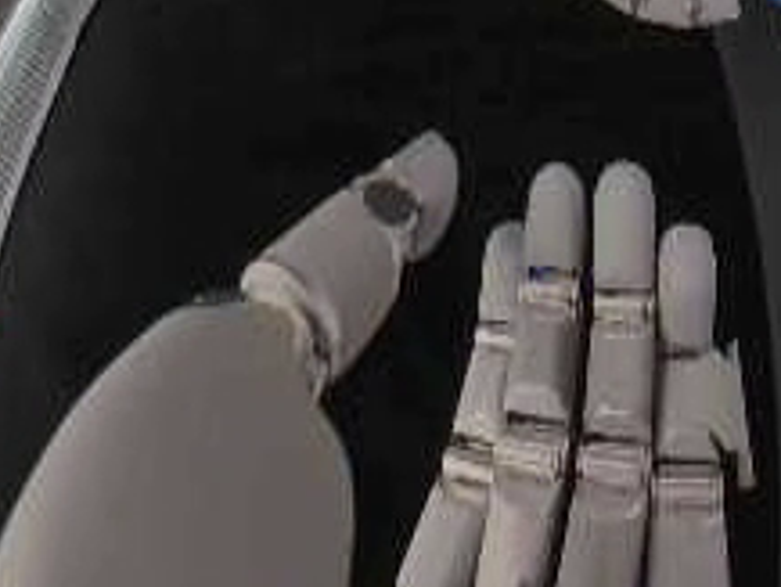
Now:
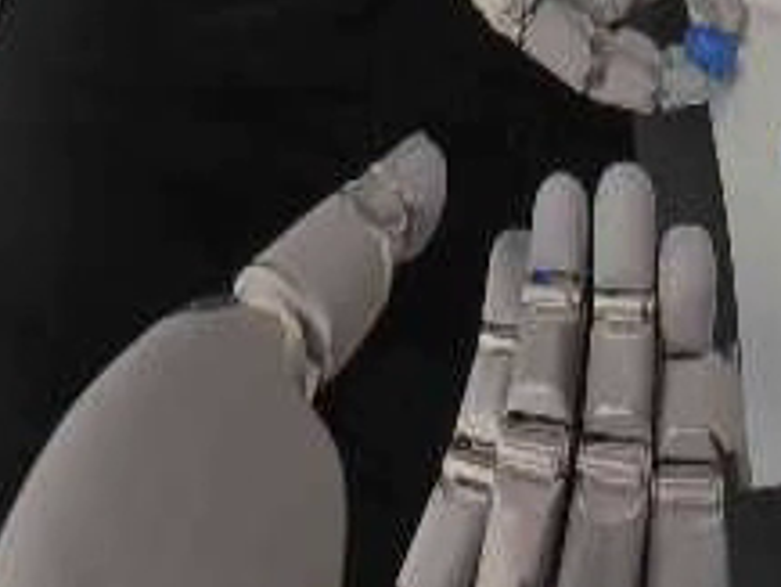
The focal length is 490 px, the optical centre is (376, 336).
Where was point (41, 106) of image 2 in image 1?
[116, 162]
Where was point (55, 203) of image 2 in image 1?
[135, 258]
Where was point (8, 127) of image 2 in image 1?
[84, 183]
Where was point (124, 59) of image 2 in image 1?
[197, 114]
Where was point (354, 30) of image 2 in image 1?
[429, 77]
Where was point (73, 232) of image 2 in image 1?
[155, 287]
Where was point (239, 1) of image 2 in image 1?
[311, 52]
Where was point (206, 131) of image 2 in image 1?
[287, 184]
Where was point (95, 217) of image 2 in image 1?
[177, 272]
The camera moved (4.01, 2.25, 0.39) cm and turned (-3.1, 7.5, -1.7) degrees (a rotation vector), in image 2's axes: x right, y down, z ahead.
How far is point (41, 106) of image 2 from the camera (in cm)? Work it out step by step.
In image 1: (116, 162)
Lens distortion: too large to triangulate
Depth ≈ 102.6 cm
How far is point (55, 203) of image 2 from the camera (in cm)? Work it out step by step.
In image 1: (135, 258)
Lens distortion: too large to triangulate
Depth ≈ 91.8 cm
